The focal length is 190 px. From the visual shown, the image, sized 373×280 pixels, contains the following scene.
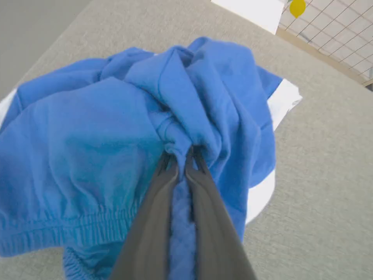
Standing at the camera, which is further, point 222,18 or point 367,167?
point 222,18

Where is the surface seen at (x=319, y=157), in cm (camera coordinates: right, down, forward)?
(14.9, 1.9, 22.1)

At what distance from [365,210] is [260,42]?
0.242 metres

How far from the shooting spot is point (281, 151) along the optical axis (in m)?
0.210

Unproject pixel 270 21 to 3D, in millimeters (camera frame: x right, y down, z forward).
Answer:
(273, -385, 609)

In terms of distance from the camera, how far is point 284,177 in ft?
0.662

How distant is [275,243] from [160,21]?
292mm

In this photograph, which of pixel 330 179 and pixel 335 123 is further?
pixel 335 123

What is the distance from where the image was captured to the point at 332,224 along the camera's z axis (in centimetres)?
19.8

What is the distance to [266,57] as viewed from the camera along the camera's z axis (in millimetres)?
258

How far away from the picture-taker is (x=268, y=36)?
0.280 metres

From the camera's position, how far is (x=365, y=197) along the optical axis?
0.219 meters

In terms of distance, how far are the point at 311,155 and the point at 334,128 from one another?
0.058 m

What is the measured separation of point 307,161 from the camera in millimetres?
215

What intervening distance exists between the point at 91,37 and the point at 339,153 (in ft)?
1.049

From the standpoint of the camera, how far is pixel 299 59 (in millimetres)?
274
